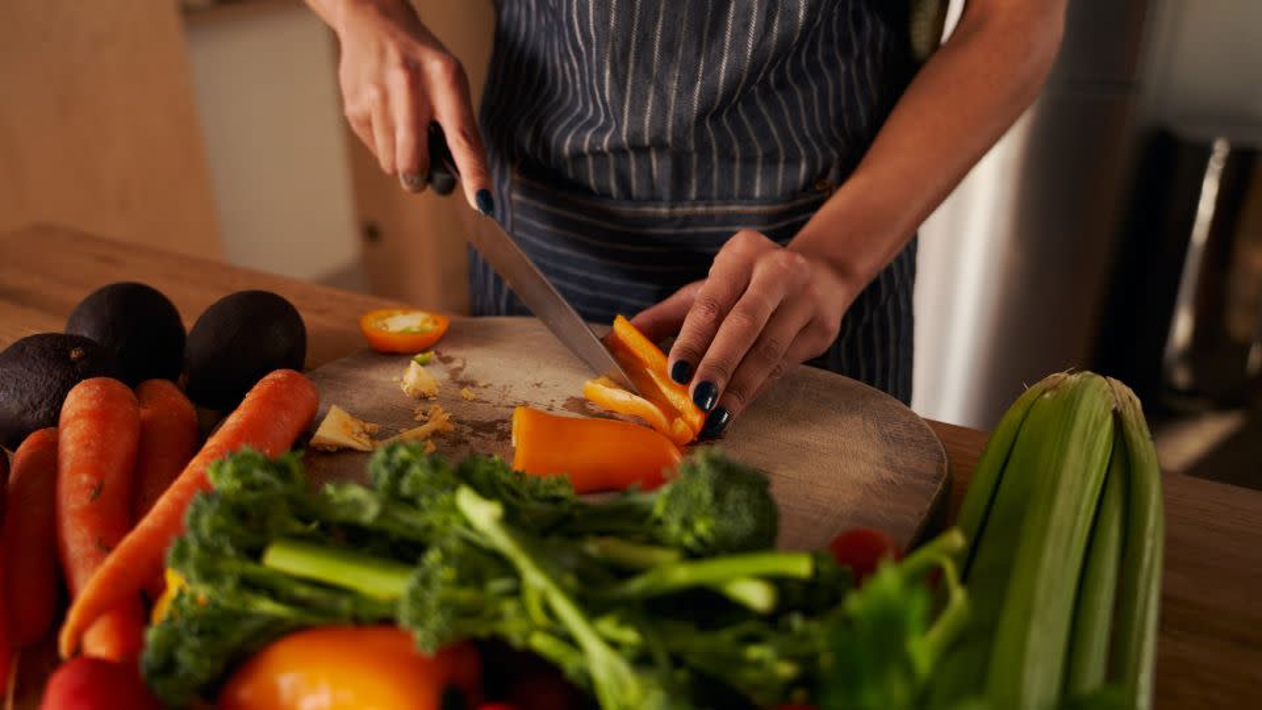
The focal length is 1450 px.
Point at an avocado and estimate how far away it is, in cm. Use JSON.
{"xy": [241, 346], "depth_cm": 81.0}
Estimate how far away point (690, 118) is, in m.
0.889
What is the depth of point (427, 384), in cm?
82.6
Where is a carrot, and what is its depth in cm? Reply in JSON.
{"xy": [166, 517], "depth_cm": 67.9}
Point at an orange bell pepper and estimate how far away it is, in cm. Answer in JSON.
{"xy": [590, 451], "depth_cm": 73.4}
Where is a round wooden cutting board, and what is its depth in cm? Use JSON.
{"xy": [780, 434], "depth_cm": 78.8}
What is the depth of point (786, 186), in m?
0.911
